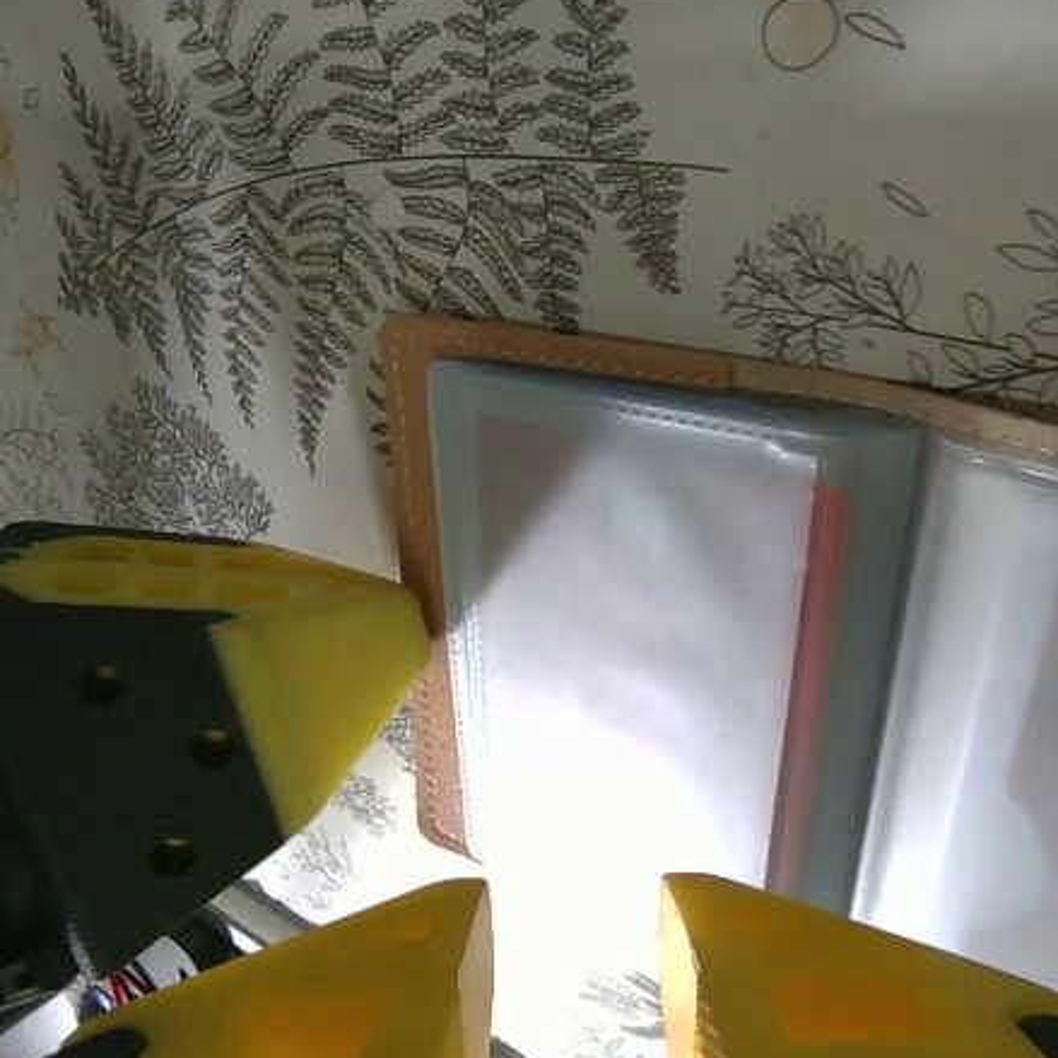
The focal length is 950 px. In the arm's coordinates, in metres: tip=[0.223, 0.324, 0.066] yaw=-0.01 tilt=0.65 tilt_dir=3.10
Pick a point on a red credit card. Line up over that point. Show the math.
Red credit card: at (825, 625)
Spot straight below the gripper: (759, 735)
Error right in the image ≈ 0.008 m
Error up in the image ≈ 0.018 m
Image right, in the arm's axes = (cos(yaw), sin(yaw)) = (cos(-0.01), sin(-0.01)) = (1.000, -0.010)
Image up, in the arm's axes = (-sin(yaw), cos(yaw)) = (0.010, 1.000)
Move = error right × image right + error up × image up = 0.008 × (1.000, -0.010) + 0.018 × (0.010, 1.000) = (0.008, 0.018) m
Goal = tip + move = (0.223, 0.324) + (0.008, 0.018) = (0.231, 0.342) m
Distance to move = √(0.008² + 0.018²) = 0.01970 m
Lined up to begin with (within 0.02 m)? 0.01970 < 0.02, so yes
